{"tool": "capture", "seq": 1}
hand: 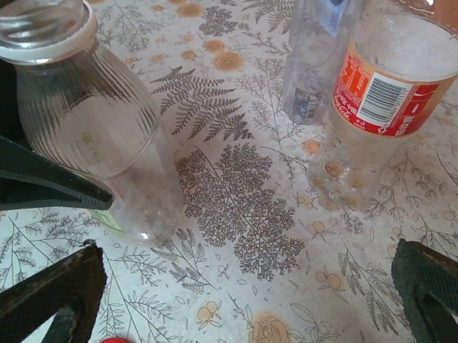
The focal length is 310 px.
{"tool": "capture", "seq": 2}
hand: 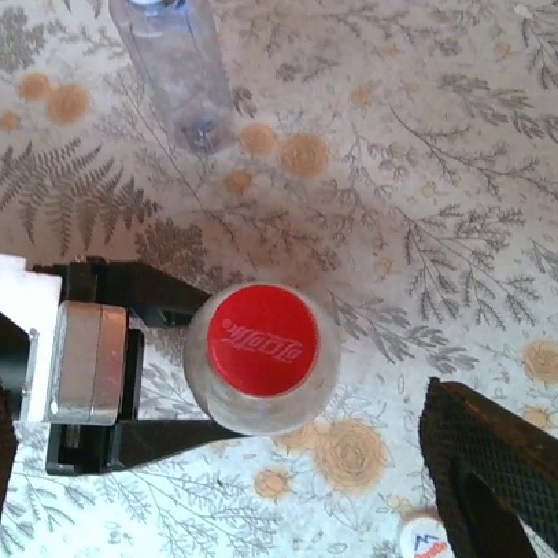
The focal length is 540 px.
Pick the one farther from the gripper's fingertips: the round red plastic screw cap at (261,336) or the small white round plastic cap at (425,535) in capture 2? small white round plastic cap
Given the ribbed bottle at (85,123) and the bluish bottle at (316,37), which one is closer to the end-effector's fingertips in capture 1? ribbed bottle
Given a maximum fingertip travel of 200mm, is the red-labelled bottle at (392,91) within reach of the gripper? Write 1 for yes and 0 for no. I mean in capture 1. 1
